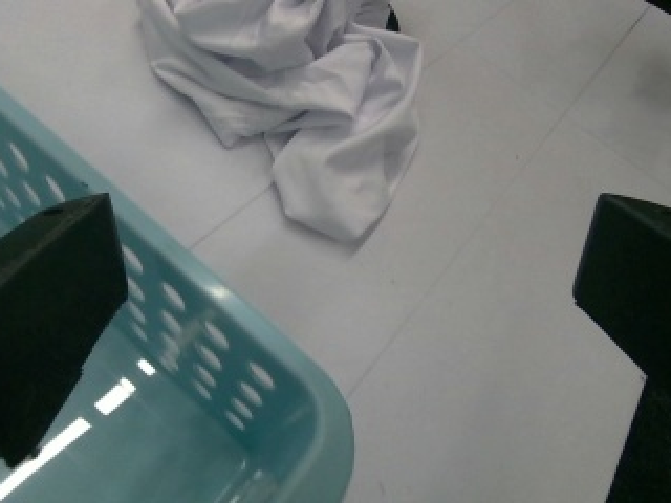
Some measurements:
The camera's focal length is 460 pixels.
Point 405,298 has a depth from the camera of two hundred fourteen millimetres.
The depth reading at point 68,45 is two hundred thirty-eight millimetres.
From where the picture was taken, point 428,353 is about two hundred three millimetres away.
